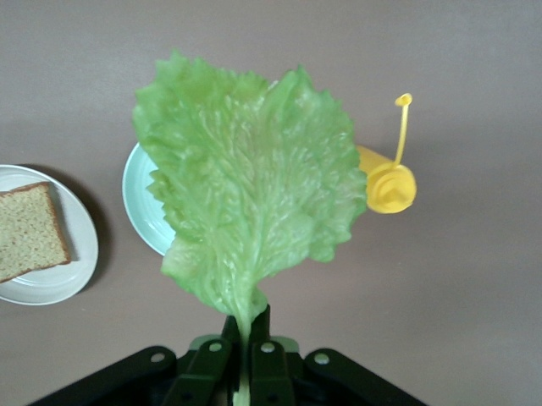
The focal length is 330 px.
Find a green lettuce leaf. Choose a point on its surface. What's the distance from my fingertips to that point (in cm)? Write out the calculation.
Where the fingertips would meet: pixel (251, 323), depth ≈ 16.4 cm
Green lettuce leaf: pixel (258, 183), depth ≈ 14.7 cm
Forward = object depth − fingertip depth = 14.7 − 16.4 = -1.7 cm
Right of the fingertips ≈ 0.4 cm
Down from the fingertips ≈ -6.9 cm
Distance = √(forward² + right² + down²) = √((-1.7)² + 0.4² + (-6.9)²) = 7.1 cm
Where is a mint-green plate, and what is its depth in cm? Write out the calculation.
Position in the image: (144, 209)
Edge pixels: (131, 152), (158, 253)
Span in pixels = √((158 − 131)² + (253 − 152)²) = 105 px
True span ≈ 13.4 cm
Depth = focal length × true span ÷ span in pixels = 330 × 13.4 ÷ 105 = 42.1 cm
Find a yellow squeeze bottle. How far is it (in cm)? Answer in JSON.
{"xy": [390, 181], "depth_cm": 28.3}
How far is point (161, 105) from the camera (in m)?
0.143
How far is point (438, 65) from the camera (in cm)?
39.7
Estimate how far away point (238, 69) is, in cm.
39.6
